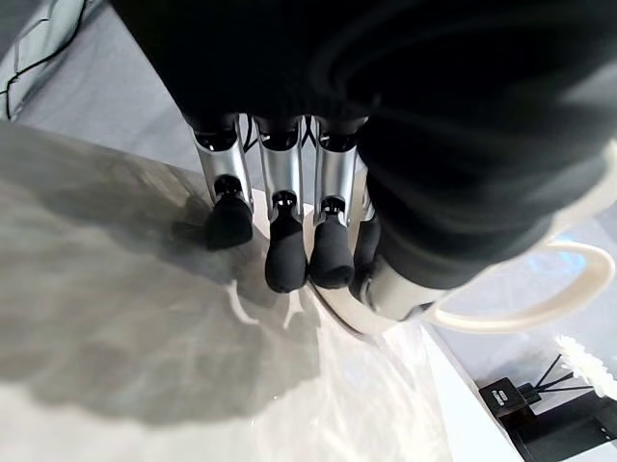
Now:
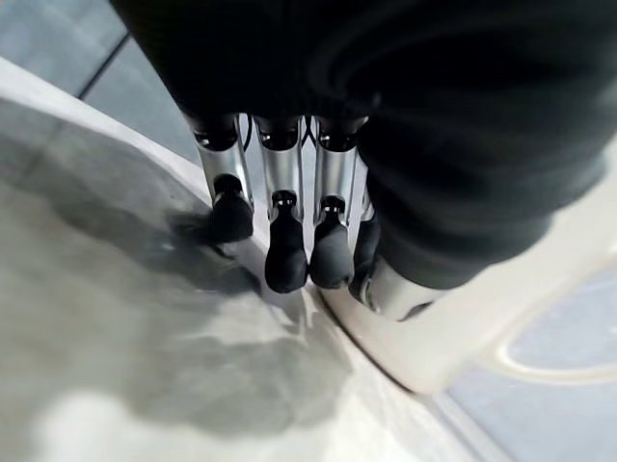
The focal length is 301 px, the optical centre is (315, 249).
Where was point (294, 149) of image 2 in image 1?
on the gripper
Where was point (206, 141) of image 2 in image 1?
on the gripper
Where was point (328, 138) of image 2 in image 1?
on the gripper
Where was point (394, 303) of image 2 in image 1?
on the gripper
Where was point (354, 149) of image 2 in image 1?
on the gripper
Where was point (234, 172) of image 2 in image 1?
on the gripper
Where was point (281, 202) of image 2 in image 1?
on the gripper
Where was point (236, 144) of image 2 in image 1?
on the gripper
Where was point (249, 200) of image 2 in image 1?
on the gripper
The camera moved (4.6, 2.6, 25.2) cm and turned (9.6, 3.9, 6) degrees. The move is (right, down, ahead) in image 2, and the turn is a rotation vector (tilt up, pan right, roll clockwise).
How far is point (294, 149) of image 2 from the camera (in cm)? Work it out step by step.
Same point in image 1: it moves with the camera, so can't triangulate
Depth by eye ≈ 13.7 cm
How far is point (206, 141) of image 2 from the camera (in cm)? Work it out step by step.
Same point in image 1: it moves with the camera, so can't triangulate
Depth by eye ≈ 12.0 cm
